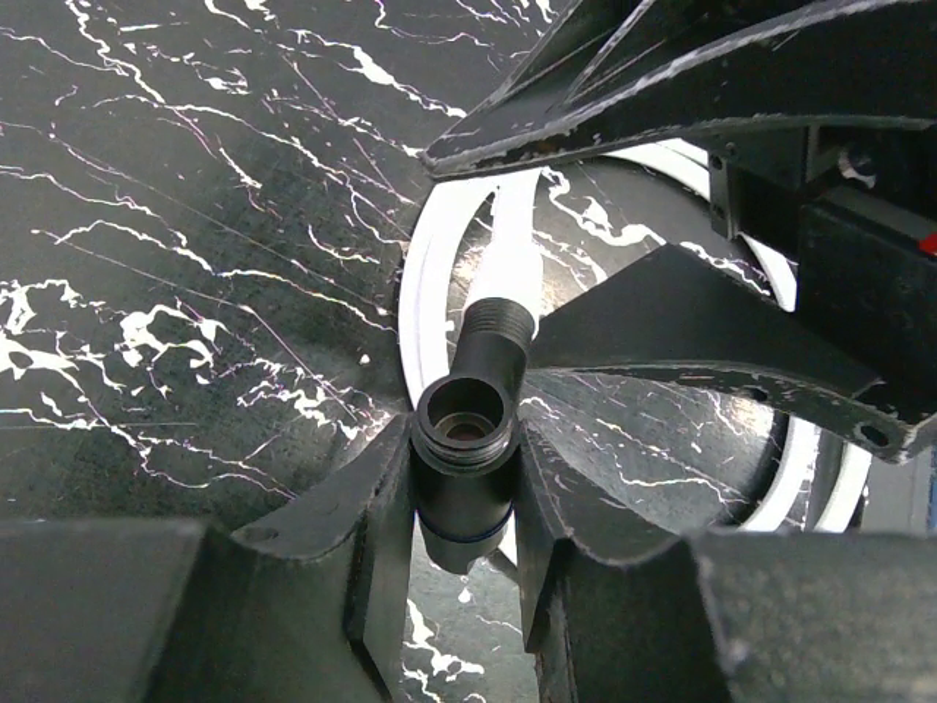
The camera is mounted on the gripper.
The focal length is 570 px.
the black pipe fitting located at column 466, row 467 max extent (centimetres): 7.2
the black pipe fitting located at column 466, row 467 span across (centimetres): 2.2
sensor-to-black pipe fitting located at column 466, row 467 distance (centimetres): 11.8
